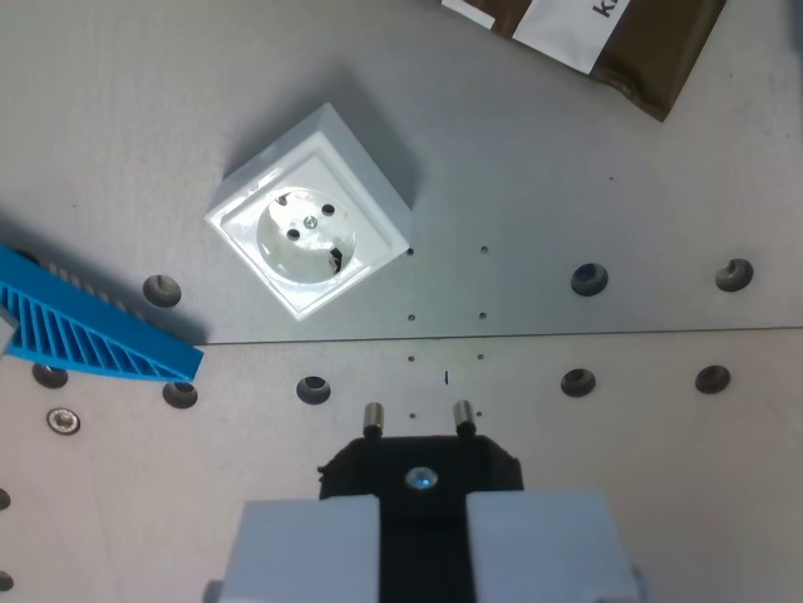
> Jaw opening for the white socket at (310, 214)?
It's about 7.0 cm across.
